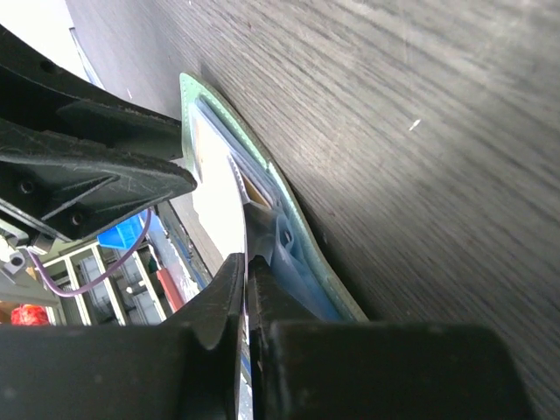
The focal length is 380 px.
Prompt: In this picture, how far from the camera is the surface at (458, 240)?
A) 14.6 centimeters
B) 7.2 centimeters
C) 29.8 centimeters
Response: B)

Prompt: In this picture, how far from the camera is the surface at (388, 50)?
A) 6.8 centimeters
B) 3.8 centimeters
C) 12.3 centimeters
D) 2.1 centimeters
Response: A)

Prompt: In this picture, how far from the camera is the surface at (340, 303)?
A) 5.7 centimeters
B) 11.4 centimeters
C) 1.4 centimeters
D) 2.8 centimeters
Response: B)

Prompt: In this picture, how far from the camera is the surface at (97, 261)?
A) 1795.9 centimeters
B) 204.4 centimeters
C) 421.8 centimeters
D) 870.4 centimeters
Response: C)

Prompt: In this picture, how far from the camera is the surface at (221, 281)?
A) 5.2 centimeters
B) 10.7 centimeters
Response: B)

